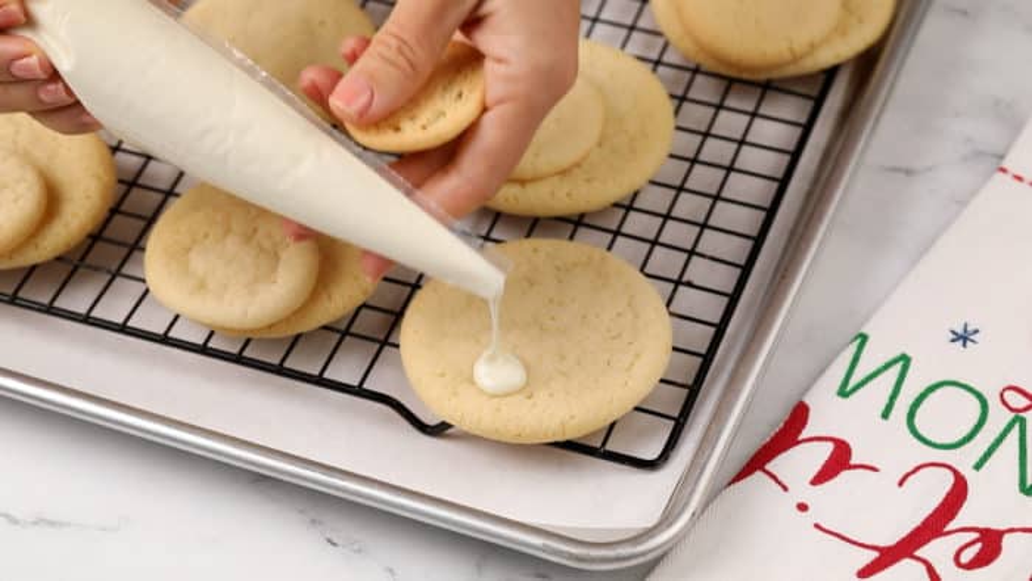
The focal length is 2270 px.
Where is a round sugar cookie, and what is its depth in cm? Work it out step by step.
Position in the image: (552, 336)
Edges: (404, 366), (670, 322)
Apparent size = √((670 − 404)² + (366 − 322)²) = 270 px
Actual size ≈ 8.5 cm
Distance from the camera = focal length × actual size / apparent size = 2270 × 8.5 / 270 = 71.5 cm
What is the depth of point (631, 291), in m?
0.731
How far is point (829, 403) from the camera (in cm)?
72.0
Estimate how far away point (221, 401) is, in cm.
73.6
